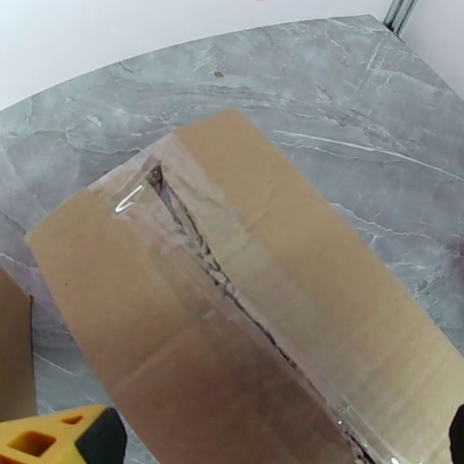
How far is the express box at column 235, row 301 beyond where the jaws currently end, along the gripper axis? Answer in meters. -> 0.063 m in the pointing direction.
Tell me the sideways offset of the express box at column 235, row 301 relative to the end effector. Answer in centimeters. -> Should be 2.3 cm left.
